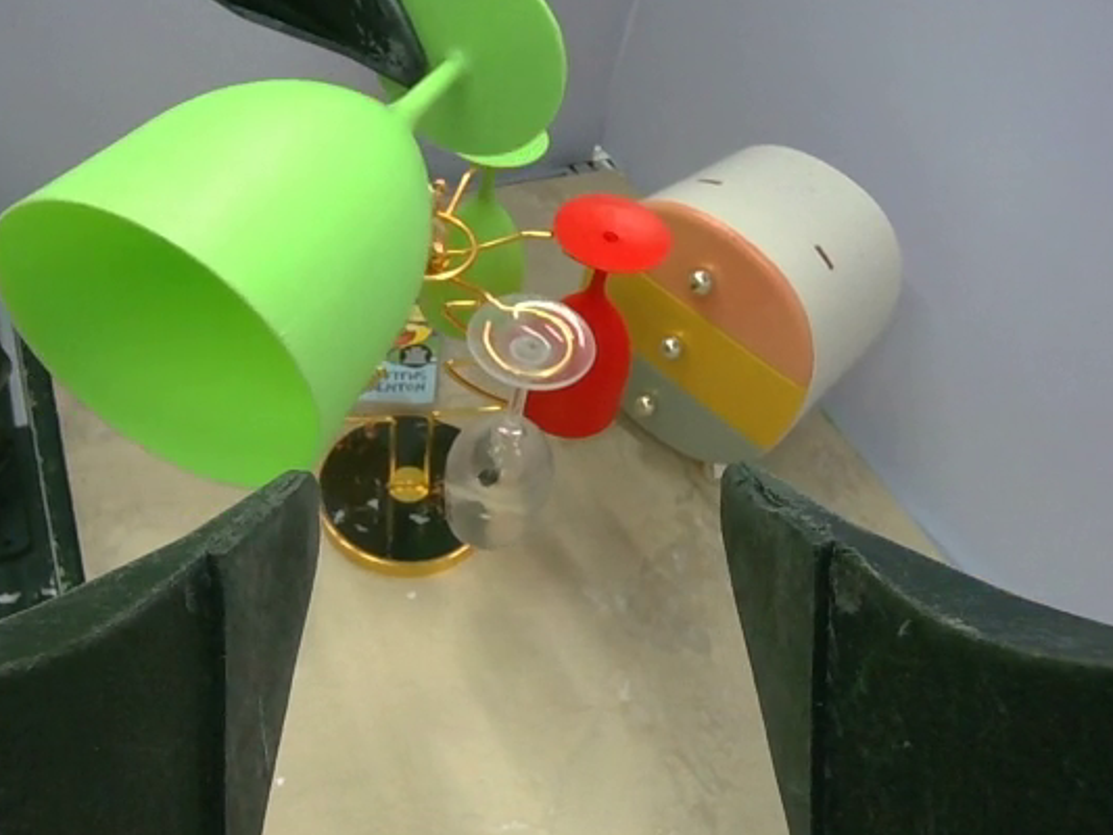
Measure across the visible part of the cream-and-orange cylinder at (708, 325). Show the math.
Physical size ~ 28.2 cm
Endpoints: (627, 412), (848, 179)
Size in the image = sqrt((848 - 627)**2 + (412 - 179)**2) = 321 px
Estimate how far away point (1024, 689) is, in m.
0.061
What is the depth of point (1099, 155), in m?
0.589
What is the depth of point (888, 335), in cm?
79.1
